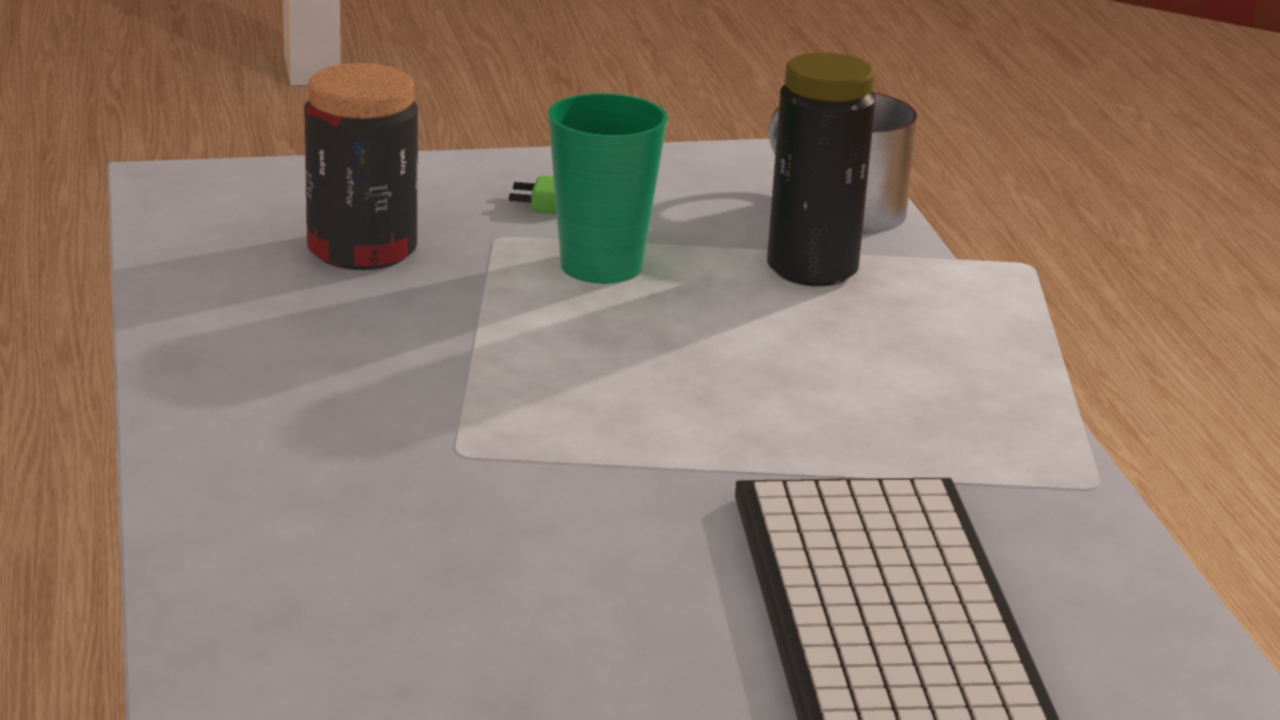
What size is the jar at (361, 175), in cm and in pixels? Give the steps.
Physical span ≈ 14.3 cm
Edge pixels: (361, 63), (361, 269)
Span in pixels = 269 - 63 = 206 px
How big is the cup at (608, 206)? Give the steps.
Physical span ≈ 13.4 cm
Edge pixels: (608, 93), (608, 283)
Span in pixels = 283 - 93 = 190 px
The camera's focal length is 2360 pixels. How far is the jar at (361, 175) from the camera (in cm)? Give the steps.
Distance = focal length × physical span / span in pixels = 2360 × 14.3 / 206 = 163.8 cm
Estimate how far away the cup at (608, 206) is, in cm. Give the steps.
Distance = focal length × physical span / span in pixels = 2360 × 13.4 / 190 = 166.4 cm
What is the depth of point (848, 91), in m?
1.591
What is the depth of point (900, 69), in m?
4.144
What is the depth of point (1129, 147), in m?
3.863
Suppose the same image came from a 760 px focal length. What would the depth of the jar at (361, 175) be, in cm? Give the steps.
Distance = focal length × physical span / span in pixels = 760 × 14.3 / 206 = 52.8 cm
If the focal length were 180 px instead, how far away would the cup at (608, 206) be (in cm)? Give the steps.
Distance = focal length × physical span / span in pixels = 180 × 13.4 / 190 = 12.7 cm
